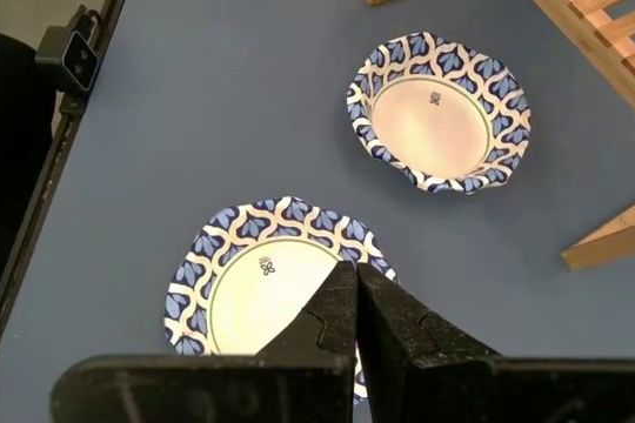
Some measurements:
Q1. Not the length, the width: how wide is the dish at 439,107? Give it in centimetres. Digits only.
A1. 16.8

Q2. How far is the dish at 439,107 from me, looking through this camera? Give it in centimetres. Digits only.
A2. 39.3

